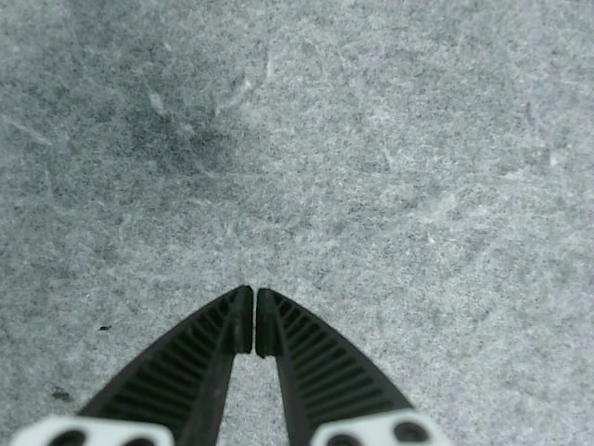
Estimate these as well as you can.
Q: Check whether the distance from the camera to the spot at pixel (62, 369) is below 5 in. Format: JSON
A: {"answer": false}
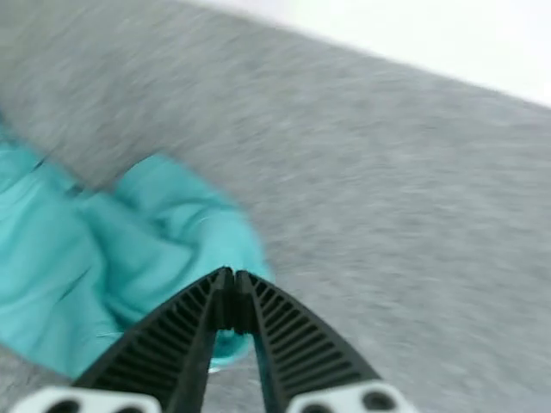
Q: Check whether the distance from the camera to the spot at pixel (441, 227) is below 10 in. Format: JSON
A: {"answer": false}
